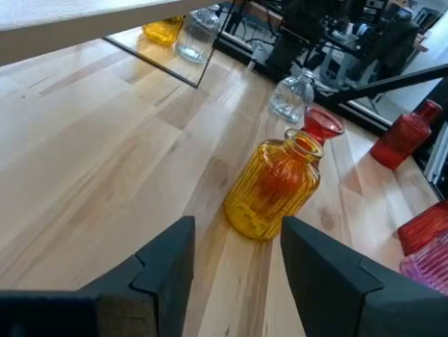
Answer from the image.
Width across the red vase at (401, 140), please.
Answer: roughly 2.3 inches
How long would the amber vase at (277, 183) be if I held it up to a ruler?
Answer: roughly 3.9 inches
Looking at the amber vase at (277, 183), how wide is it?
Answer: roughly 2.2 inches
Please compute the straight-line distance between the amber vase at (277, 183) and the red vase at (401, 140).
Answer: roughly 16.4 inches
